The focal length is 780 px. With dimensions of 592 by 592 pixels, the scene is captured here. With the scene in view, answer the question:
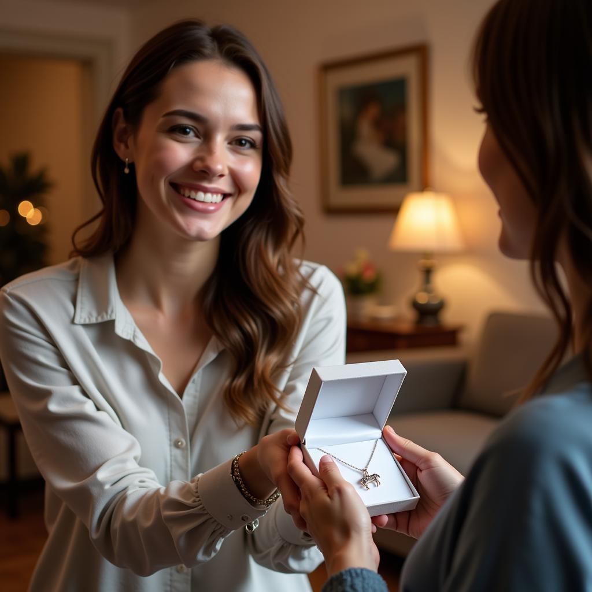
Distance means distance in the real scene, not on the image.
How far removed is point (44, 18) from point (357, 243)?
3281 mm

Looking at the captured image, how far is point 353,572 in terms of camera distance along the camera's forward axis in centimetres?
92

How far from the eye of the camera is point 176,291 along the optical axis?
5.43ft

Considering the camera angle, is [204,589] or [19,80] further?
[19,80]

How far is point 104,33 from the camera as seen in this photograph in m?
6.66

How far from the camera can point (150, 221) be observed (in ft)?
5.31

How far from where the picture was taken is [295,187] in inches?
213

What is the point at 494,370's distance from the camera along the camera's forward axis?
12.5ft

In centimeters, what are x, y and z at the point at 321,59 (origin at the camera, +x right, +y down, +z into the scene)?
(17, -160, 527)

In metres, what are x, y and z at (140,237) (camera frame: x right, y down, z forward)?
(-0.33, -0.12, 1.63)

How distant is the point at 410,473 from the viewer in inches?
49.6

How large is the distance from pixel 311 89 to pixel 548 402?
4.89 metres

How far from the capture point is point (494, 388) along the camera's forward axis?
3758mm

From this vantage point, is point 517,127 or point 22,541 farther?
point 22,541

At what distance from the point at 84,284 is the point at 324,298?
496 millimetres

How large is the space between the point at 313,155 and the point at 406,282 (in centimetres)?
123

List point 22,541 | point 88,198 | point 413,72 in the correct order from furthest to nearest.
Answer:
point 88,198 > point 413,72 > point 22,541

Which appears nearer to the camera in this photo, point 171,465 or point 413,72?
point 171,465

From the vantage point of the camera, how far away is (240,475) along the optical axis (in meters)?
1.33

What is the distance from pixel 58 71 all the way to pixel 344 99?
148 inches

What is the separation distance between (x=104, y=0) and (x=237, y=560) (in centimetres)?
597

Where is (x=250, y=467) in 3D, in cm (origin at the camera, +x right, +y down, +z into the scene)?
(-8, 29, 133)

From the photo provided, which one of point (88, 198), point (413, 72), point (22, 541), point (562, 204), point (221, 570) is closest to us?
point (562, 204)
